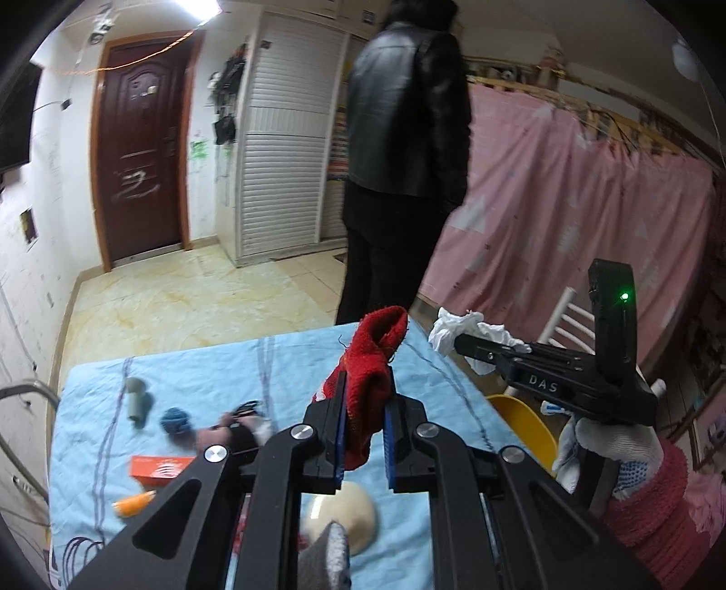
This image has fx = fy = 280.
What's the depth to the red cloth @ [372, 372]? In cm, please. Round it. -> ~10 cm.
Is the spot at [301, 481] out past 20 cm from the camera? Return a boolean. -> False
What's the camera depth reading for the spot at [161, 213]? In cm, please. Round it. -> ~191 cm.
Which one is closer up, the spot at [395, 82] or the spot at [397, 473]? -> The spot at [397, 473].
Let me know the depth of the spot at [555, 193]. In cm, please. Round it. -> ~105 cm.
